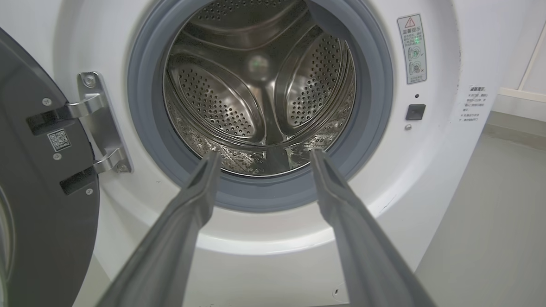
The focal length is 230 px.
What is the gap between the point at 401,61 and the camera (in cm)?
27.1

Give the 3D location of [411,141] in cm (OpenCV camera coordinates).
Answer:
(20.0, -1.7, 32.9)

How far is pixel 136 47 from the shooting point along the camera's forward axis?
248 millimetres

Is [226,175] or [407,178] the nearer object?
[407,178]

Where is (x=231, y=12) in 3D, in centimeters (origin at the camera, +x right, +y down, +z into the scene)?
(-10.3, -35.0, 54.5)

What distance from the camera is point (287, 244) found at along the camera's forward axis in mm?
415

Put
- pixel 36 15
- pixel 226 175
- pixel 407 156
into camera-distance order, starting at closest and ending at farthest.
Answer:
pixel 36 15
pixel 407 156
pixel 226 175

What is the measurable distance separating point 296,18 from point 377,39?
376 mm

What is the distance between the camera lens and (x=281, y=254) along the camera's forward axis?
0.415 m

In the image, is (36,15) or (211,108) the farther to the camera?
(211,108)

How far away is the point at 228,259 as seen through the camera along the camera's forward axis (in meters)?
0.416

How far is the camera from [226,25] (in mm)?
561

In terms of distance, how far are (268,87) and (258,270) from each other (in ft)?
1.521

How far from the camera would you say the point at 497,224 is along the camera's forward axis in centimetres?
72.5

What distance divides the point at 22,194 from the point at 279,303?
0.492 metres

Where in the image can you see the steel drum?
(258, 89)

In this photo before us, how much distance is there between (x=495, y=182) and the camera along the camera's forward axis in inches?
35.17

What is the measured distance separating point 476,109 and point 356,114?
150 millimetres
